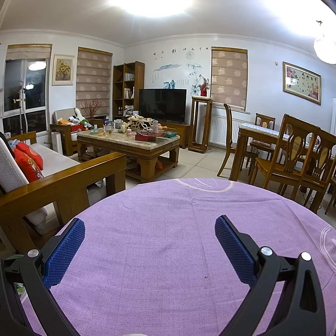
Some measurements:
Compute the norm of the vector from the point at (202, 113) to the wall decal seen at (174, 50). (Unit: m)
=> Best guess: 1.77 meters.
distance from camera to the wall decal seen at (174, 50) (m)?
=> Close to 3.21 meters.
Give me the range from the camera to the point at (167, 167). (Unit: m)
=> Around 2.17 meters.
